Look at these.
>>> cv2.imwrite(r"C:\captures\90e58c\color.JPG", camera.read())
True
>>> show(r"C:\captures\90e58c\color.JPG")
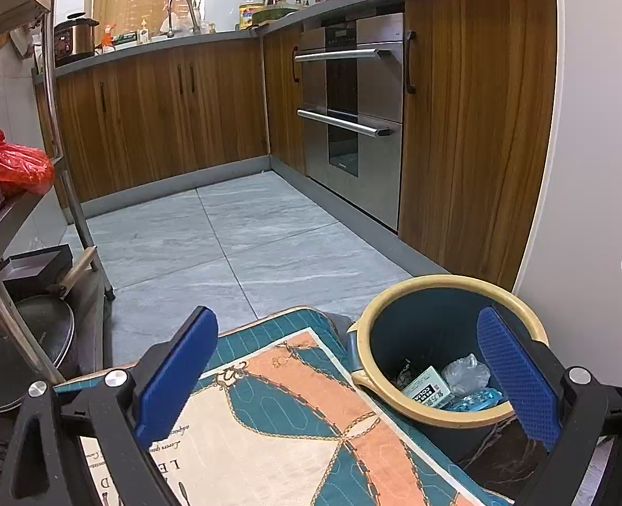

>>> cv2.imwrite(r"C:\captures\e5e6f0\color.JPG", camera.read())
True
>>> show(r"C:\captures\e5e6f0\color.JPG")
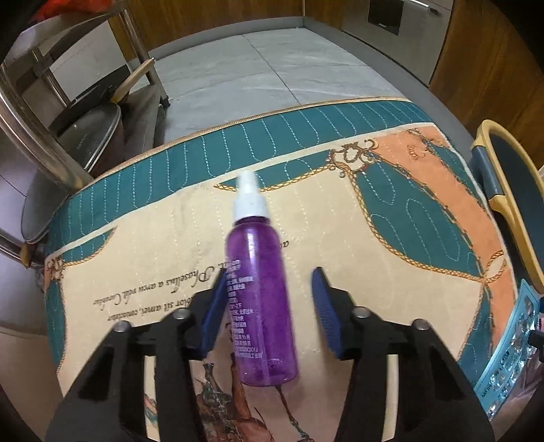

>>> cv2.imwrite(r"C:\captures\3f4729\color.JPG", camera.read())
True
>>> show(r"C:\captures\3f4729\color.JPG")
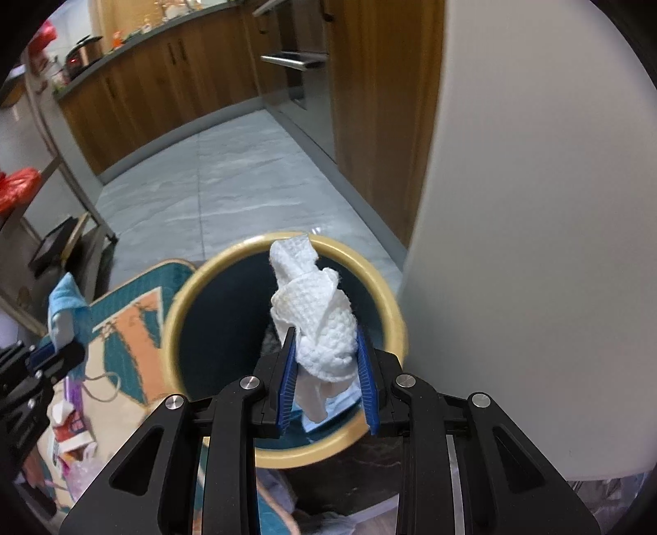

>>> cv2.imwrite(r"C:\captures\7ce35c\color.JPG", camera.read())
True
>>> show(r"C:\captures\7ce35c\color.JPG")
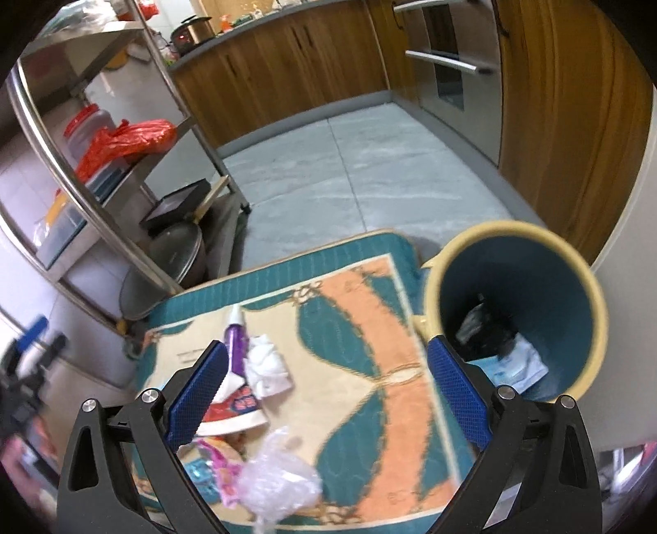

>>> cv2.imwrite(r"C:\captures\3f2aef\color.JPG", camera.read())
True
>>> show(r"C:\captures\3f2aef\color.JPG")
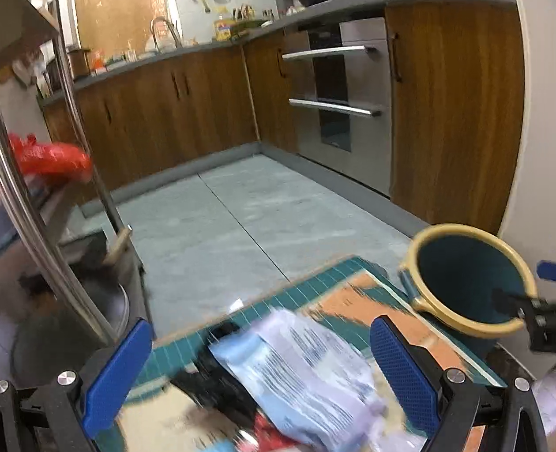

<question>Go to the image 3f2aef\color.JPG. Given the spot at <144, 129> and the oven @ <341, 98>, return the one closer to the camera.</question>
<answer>the oven @ <341, 98></answer>
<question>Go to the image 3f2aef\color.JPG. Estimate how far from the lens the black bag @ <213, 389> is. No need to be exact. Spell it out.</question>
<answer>two hundred eighteen millimetres</answer>
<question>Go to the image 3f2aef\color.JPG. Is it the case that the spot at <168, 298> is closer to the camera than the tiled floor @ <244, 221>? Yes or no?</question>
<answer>yes</answer>
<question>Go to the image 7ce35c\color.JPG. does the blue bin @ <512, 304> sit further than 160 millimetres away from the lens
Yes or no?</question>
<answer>yes</answer>
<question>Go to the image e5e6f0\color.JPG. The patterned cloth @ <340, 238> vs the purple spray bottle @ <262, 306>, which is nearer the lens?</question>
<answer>the purple spray bottle</answer>
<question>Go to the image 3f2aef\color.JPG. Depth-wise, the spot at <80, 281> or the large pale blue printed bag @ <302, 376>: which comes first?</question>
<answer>the large pale blue printed bag @ <302, 376></answer>
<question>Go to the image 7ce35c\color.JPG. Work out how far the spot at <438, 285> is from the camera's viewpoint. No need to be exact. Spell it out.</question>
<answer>two hundred sixty-eight millimetres</answer>
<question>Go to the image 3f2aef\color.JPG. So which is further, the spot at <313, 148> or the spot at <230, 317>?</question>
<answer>the spot at <313, 148></answer>
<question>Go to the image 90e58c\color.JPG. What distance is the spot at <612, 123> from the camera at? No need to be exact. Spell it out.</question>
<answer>two hundred twenty-eight millimetres</answer>
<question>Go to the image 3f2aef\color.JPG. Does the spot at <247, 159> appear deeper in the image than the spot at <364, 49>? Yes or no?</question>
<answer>yes</answer>
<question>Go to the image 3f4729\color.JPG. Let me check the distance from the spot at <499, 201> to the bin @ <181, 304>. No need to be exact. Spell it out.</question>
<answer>three hundred eighteen millimetres</answer>
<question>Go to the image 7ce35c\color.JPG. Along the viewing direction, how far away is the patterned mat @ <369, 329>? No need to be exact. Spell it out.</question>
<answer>two hundred ninety-six millimetres</answer>
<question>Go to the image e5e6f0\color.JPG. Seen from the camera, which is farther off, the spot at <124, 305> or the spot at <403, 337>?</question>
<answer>the spot at <124, 305></answer>
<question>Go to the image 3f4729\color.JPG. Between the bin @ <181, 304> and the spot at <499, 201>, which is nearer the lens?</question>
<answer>the spot at <499, 201></answer>
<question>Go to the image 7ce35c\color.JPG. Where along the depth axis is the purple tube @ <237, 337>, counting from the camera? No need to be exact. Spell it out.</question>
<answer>three hundred twenty-two millimetres</answer>
